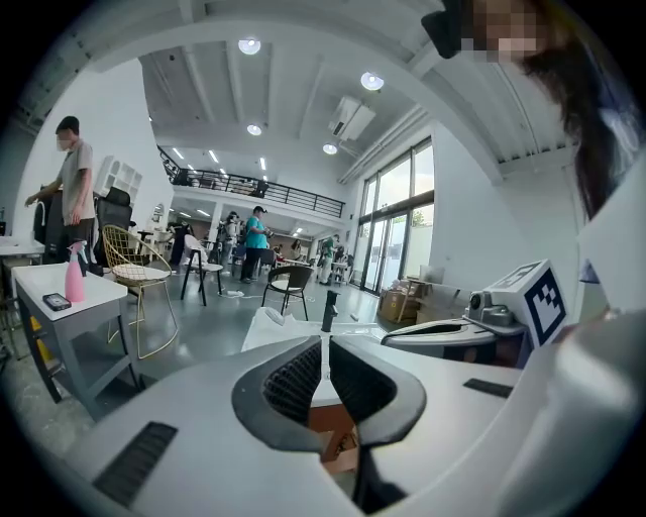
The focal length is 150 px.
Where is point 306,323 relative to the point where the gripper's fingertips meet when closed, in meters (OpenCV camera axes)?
(-0.094, 0.222, 0.542)

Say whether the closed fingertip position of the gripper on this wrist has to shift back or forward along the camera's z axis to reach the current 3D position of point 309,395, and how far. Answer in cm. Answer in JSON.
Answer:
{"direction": "back", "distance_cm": 2.9}

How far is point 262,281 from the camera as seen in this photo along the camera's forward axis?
3476 millimetres

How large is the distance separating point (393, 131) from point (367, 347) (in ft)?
17.19

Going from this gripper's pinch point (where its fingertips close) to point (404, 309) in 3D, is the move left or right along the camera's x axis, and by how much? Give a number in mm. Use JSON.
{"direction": "right", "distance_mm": 1253}

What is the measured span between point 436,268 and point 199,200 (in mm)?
7885

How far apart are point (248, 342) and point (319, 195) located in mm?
6755

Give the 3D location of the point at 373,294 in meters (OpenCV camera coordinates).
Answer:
(1.409, 0.939, 4.286)

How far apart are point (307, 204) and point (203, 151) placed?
5387 millimetres

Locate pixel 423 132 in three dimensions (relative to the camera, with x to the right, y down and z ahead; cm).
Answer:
(249.2, -330.6, 279.1)

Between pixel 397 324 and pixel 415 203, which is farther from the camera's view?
pixel 415 203

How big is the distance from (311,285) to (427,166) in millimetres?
4318

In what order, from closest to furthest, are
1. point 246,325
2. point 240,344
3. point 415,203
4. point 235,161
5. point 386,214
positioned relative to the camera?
point 240,344 < point 246,325 < point 415,203 < point 386,214 < point 235,161

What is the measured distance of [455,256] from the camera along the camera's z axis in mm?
2003

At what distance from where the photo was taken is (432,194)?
2.75 m

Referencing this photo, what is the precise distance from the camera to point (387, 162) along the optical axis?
14.411ft

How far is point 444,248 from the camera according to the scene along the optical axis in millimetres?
2211

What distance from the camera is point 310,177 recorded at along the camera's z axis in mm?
6212

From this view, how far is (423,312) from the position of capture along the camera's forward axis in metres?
2.16

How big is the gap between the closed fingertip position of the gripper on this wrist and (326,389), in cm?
32.4

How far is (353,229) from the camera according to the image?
5790mm

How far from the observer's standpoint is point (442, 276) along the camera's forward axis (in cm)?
181.3

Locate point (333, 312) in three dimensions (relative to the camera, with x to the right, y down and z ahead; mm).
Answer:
(29, 184, 539)

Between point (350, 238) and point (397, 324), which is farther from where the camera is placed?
point (350, 238)

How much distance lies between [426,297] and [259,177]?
7.28 m

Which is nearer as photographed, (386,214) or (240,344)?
(240,344)

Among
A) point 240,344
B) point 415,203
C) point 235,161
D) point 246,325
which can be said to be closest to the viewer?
point 240,344
